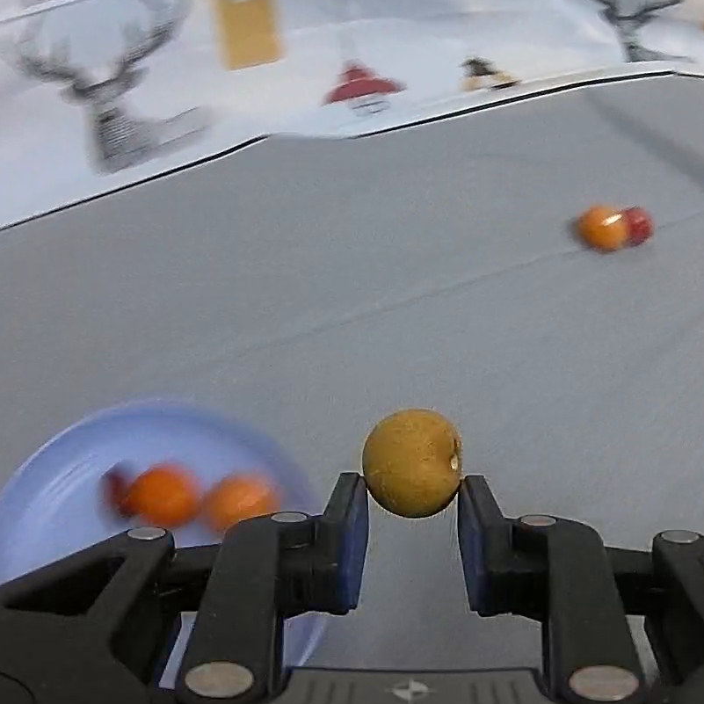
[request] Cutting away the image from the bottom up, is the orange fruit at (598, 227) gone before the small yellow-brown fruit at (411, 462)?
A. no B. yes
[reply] A
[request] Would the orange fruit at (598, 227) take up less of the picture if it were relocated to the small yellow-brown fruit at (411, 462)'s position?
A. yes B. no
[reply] B
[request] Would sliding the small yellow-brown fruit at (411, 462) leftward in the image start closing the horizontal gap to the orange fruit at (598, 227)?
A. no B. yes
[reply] A
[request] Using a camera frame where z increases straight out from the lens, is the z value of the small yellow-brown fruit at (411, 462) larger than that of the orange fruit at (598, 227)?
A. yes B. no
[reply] B
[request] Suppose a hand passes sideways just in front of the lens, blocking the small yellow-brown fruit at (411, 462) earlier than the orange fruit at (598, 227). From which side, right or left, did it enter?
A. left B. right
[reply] A
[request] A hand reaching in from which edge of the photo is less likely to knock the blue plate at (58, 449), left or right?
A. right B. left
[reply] A
